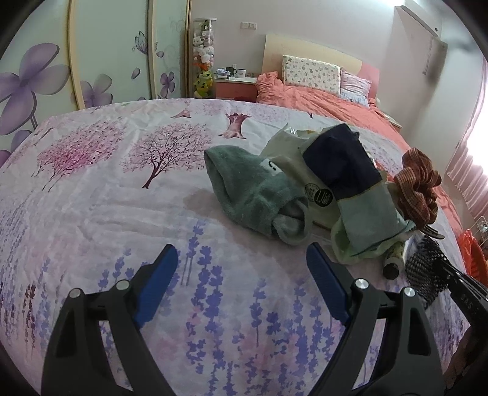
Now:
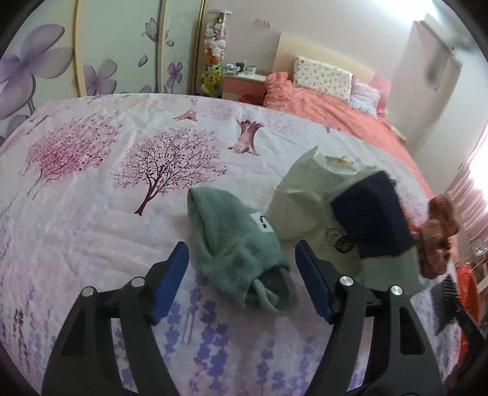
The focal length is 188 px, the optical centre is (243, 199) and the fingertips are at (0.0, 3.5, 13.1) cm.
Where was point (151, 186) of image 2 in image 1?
[155, 167]
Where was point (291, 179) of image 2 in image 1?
[268, 150]
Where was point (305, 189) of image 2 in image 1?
[280, 154]
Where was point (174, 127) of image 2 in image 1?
[172, 124]
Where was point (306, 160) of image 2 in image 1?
[279, 134]
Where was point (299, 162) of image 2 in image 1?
[274, 136]
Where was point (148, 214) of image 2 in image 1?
[153, 187]
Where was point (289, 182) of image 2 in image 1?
[267, 152]
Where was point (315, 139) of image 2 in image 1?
[297, 123]
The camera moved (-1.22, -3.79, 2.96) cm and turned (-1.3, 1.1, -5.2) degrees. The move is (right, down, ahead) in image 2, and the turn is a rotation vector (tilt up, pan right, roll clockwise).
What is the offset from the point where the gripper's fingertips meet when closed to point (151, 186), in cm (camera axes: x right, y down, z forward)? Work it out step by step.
Match in image 1: (155, 167)
Lens distortion: too large to triangulate
Depth ≈ 16.6 cm
Right of the camera ≈ -8.9 cm
Down from the camera ≈ -1.2 cm
From the fingertips = (right, down, depth) - fingertips = (-8.9, -1.2, 16.6) - (0.0, 3.5, 13.1) = (-8.9, -4.7, 3.5) cm
Between the fingers? no
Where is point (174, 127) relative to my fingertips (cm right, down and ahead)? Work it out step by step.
Match in image 1: (172, 124)
Lens distortion: too large to triangulate
Depth ≈ 23.8 cm
Right of the camera ≈ -9.7 cm
Down from the camera ≈ -10.0 cm
From the fingertips = (right, down, depth) - fingertips = (-9.7, -10.0, 23.8) - (0.0, 3.5, 13.1) = (-9.7, -13.5, 10.7) cm
Between the fingers? no
